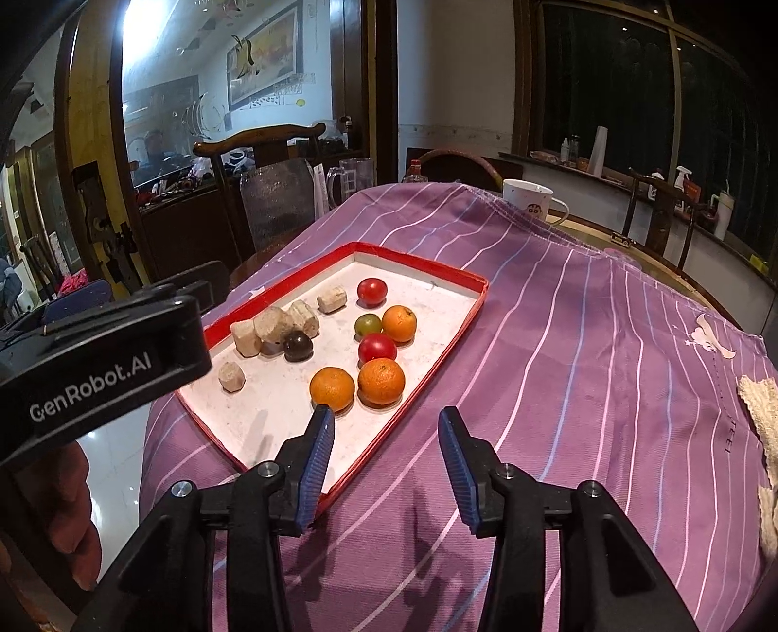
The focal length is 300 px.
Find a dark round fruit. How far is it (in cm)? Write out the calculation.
Position in the image: (297, 344)
Edge pixels: (297, 330), (298, 362)
Size in pixels = sqrt((298 - 297)**2 + (362 - 330)**2) = 32 px
Actual size ~ 3.0 cm
Depth = focal length * actual size / size in pixels = 300 * 3.0 / 32 = 28.1 cm
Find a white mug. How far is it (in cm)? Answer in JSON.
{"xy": [528, 202], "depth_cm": 46.7}
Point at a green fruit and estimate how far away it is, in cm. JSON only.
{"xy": [368, 324], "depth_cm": 28.0}
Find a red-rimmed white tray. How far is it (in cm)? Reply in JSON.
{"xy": [479, 302], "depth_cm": 28.9}
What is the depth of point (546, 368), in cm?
25.5
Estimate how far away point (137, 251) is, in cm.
85.2
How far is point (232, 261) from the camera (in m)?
1.130
